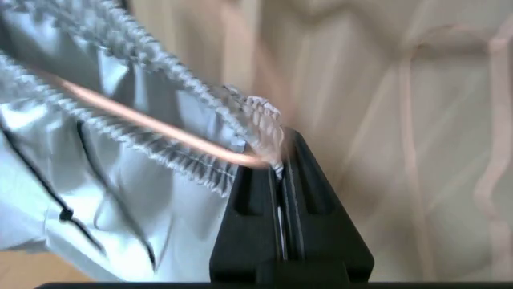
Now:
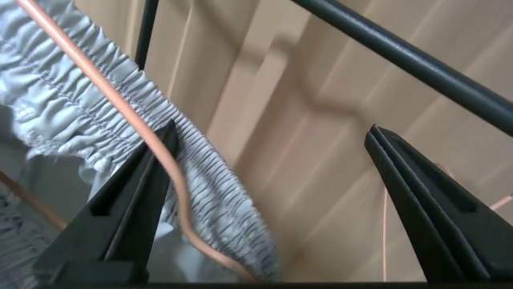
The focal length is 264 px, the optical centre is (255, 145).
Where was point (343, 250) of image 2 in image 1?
[377, 160]
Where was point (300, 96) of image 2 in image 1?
[285, 15]
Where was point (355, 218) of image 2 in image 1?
[379, 124]
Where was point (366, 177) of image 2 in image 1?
[377, 75]
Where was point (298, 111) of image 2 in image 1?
[288, 31]
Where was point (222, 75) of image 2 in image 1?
[206, 24]
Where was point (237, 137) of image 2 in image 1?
[242, 82]
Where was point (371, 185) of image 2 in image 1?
[385, 82]
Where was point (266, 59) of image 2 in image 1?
out of view
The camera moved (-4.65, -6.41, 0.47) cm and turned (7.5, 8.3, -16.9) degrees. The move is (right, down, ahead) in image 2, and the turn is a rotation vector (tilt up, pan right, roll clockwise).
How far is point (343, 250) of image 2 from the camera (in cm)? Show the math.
Same point in image 1: (377, 160)
Lens distortion: small
With the camera's turn undone = (377, 160) rotated by (-7.5, -8.3, 16.9) degrees = (322, 222)
Disparity in y = 222 − 250 = -28 px
Pixels from centre = 222 − 145 = 77 px
Depth = (focal length × move down − pixels from centre × move ahead) ÷ disparity = (264 × (-6.41) − 77 × 0.47) ÷ (-28) = (-1692.24 − 36.19) ÷ (-28) = -1728.43 ÷ (-28) = 61.7 cm
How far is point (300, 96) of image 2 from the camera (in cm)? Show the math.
Same point in image 1: (285, 15)
Lens distortion: small
With the camera's turn undone = (285, 15) rotated by (-7.5, -8.3, 16.9) degrees = (276, 64)
Disparity in y = 64 − 96 = -32 px
Pixels from centre = 64 − 145 = -81 px
Depth = (focal length × move down − pixels from centre × move ahead) ÷ disparity = (264 × (-6.41) − (-81) × 0.47) ÷ (-32) = (-1692.24 − (-38.07)) ÷ (-32) = -1654.17 ÷ (-32) = 51.7 cm
